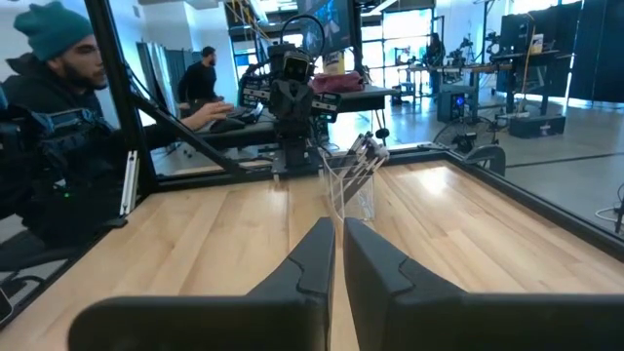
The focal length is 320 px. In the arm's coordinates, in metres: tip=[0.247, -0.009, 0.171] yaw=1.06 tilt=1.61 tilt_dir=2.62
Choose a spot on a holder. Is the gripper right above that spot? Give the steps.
Holder: at (355, 180)
Spot straight below the gripper: below the image
Offset right in the image ≈ 0.055 m
Offset up in the image ≈ 0.389 m
Image right, in the arm's axes = (cos(yaw), sin(yaw)) = (cos(1.06), sin(1.06)) = (0.489, 0.872)
Image up, in the arm's axes = (-sin(yaw), cos(yaw)) = (-0.872, 0.489)
Move = offset right * image right + offset up * image up = 0.055 * (0.489, 0.872) + 0.389 * (-0.872, 0.489) = (-0.312, 0.238) m
Goal = tip + move = (0.247, -0.009) + (-0.312, 0.238) = (-0.065, 0.229) m
Length of the move = sqrt((-0.312)^2 + 0.238^2) = 0.392 m
Lined up (within 0.02 m)? 0.392 >= 0.02, so no
